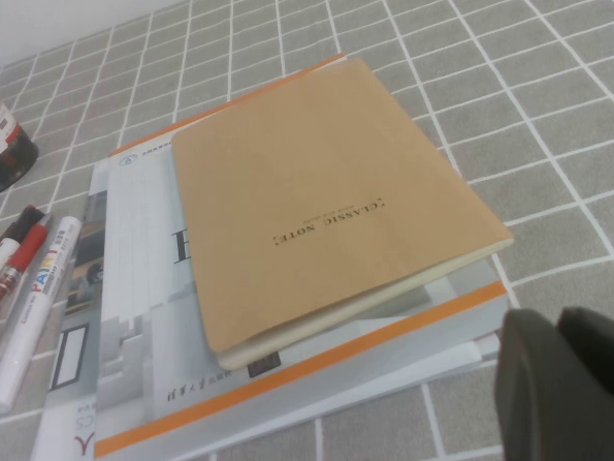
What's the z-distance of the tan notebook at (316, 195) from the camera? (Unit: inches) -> about 13.5 in
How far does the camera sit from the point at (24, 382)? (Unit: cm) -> about 35.6 cm
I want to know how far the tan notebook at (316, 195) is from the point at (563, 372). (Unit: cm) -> about 26.0 cm
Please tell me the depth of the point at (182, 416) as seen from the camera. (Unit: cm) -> about 27.8 cm
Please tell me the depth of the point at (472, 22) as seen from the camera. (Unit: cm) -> about 48.5 cm
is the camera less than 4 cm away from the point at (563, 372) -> no
